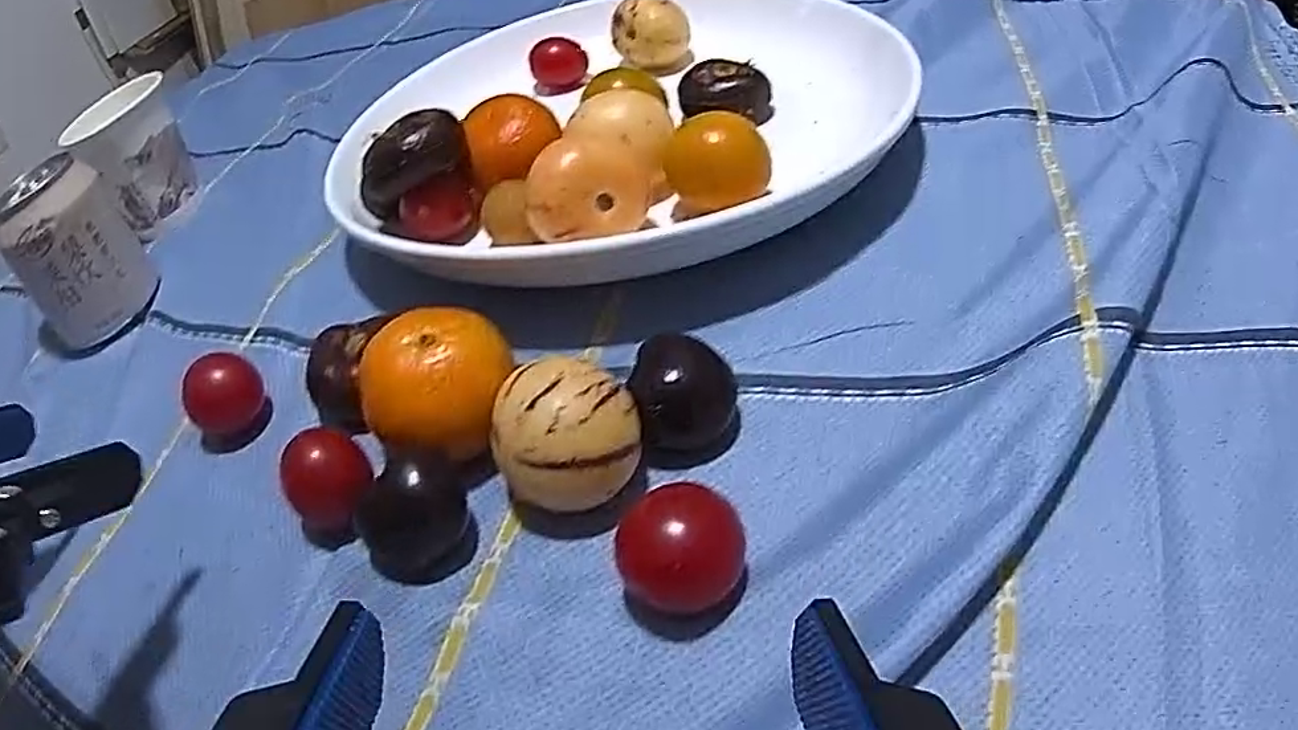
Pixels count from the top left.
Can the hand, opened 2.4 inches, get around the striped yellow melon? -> yep
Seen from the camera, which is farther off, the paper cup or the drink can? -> the paper cup
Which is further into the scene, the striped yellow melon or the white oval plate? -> the white oval plate
